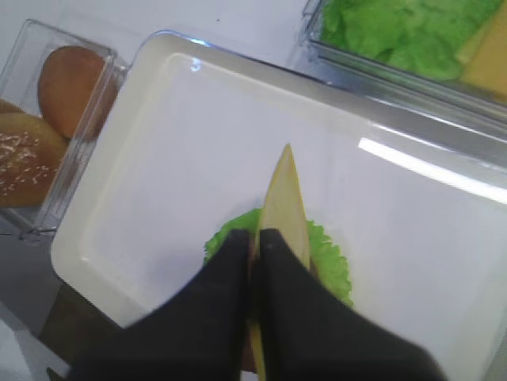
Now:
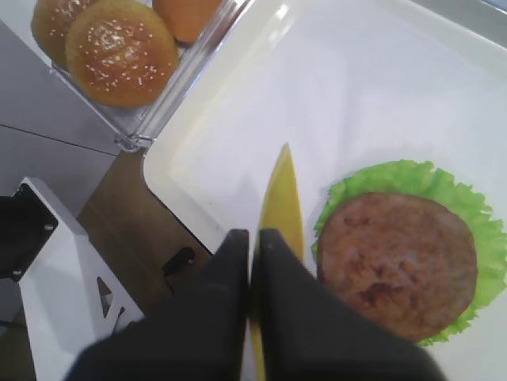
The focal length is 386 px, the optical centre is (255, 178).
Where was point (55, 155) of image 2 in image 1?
[15, 249]
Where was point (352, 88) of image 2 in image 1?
[216, 151]
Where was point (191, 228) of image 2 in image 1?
[99, 306]
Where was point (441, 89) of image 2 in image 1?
[281, 140]
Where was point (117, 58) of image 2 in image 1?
[9, 165]
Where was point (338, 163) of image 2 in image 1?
[216, 218]
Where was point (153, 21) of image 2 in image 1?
[38, 127]
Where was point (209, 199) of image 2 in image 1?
[116, 273]
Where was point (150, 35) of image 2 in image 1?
[36, 140]
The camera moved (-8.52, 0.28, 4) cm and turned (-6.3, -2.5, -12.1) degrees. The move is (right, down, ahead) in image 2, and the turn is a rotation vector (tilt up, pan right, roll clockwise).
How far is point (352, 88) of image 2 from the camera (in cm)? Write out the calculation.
Same point in image 1: (216, 151)
Lens distortion: small
With the camera's turn undone = (216, 151) rotated by (6.3, 2.5, 12.1) degrees = (243, 102)
Parallax in x = 243 − 352 = -109 px
Pixels from centre = 243 − 255 = -12 px
Depth = (focal length × move right − pixels from centre × move ahead) ÷ parallax = (386 × (-8.52) − (-12) × 4) ÷ (-109) = (-3288.72 − (-48)) ÷ (-109) = -3240.72 ÷ (-109) = 29.7 cm
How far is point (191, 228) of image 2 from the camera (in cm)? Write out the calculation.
Same point in image 1: (99, 306)
Lens distortion: small
With the camera's turn undone = (99, 306) rotated by (6.3, 2.5, 12.1) degrees = (104, 227)
Parallax in x = 104 − 191 = -87 px
Pixels from centre = 104 − 255 = -151 px
Depth = (focal length × move right − pixels from centre × move ahead) ÷ parallax = (386 × (-8.52) − (-151) × 4) ÷ (-87) = (-3288.72 − (-604)) ÷ (-87) = -2684.72 ÷ (-87) = 30.9 cm
